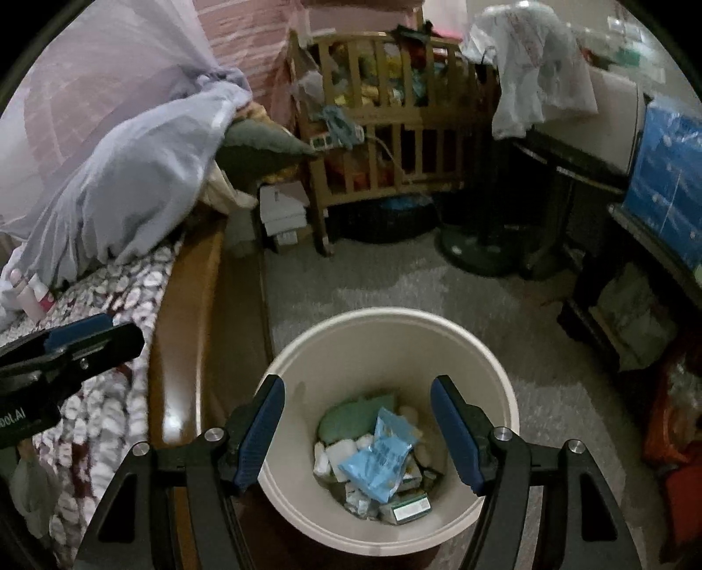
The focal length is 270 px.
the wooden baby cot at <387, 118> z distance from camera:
28 inches
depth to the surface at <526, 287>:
33 inches
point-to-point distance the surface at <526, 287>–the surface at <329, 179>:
31 inches
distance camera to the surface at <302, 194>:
40 inches
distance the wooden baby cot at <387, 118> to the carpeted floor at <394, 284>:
22 inches
